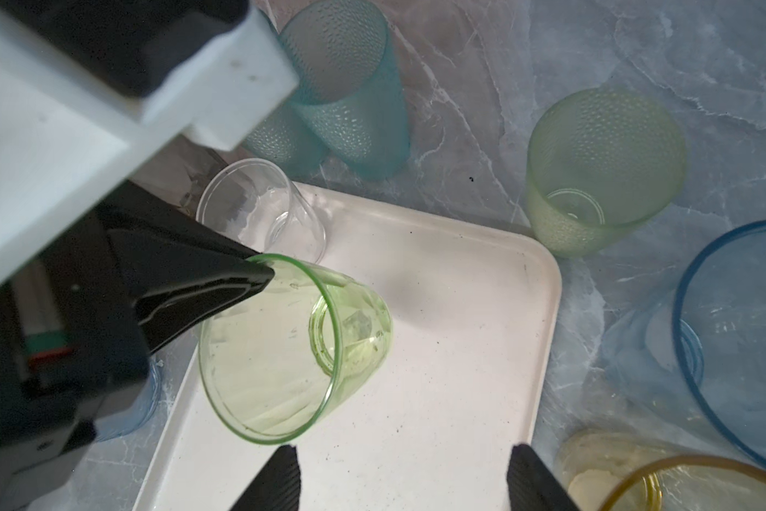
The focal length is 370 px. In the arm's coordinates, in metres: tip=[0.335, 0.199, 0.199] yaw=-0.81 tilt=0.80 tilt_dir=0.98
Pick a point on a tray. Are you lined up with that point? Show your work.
Tray: pixel (405, 459)
Where the gripper would land if lowered vertically: (462, 407)
Gap right in the picture ≈ -0.042 m
Gap up in the picture ≈ -0.034 m
Picture right, in the arm's axes = (cos(yaw), sin(yaw)) = (cos(-0.81), sin(-0.81)) = (0.689, -0.724)
Picture up, in the arm's axes = (-sin(yaw), cos(yaw)) = (0.724, 0.689)
Move = gap right × picture right + gap up × picture up = -0.042 × (0.689, -0.724) + (-0.034) × (0.724, 0.689) = (-0.054, 0.007) m
Goal = tip + move = (0.335, 0.199) + (-0.054, 0.007) = (0.281, 0.206) m
Distance to move = √((-0.054)² + 0.007²) = 0.054 m
Lined up (within 0.02 m)? 0.054 ≥ 0.02, so no
